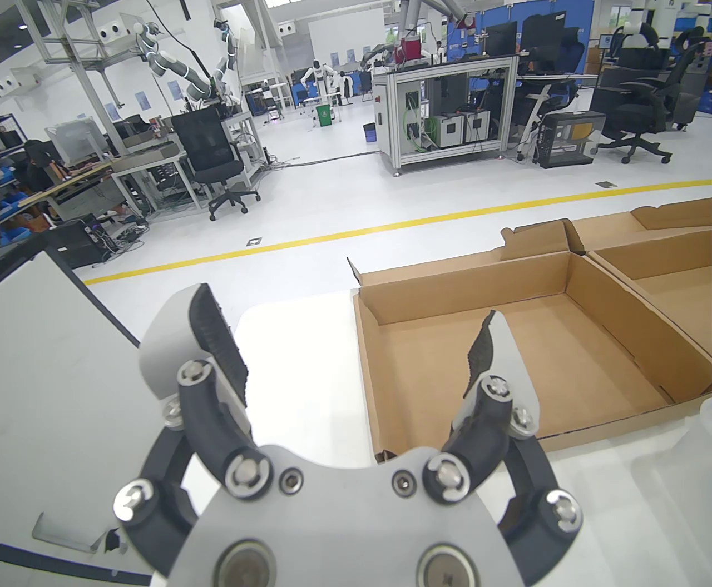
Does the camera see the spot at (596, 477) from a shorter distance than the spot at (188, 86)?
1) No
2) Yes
2)
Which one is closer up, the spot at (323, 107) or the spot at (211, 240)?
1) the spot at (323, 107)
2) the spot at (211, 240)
2)
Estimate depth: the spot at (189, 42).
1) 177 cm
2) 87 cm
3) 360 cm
3)
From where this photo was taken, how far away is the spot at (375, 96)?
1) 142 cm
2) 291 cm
2)
